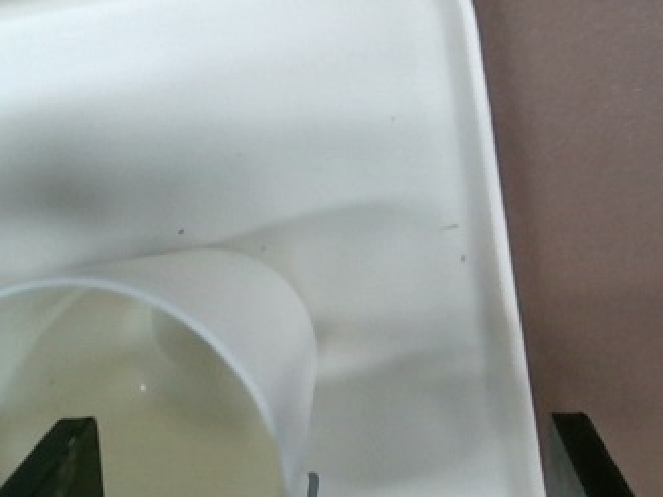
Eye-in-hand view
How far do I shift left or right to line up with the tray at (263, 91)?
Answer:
Best guess: 1.9 centimeters left.
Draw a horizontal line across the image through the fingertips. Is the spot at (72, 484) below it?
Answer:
Yes.
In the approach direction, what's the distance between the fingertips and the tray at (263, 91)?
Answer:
Roughly 5.9 centimeters ahead of the tips.
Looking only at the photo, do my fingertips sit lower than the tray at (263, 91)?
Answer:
Yes.
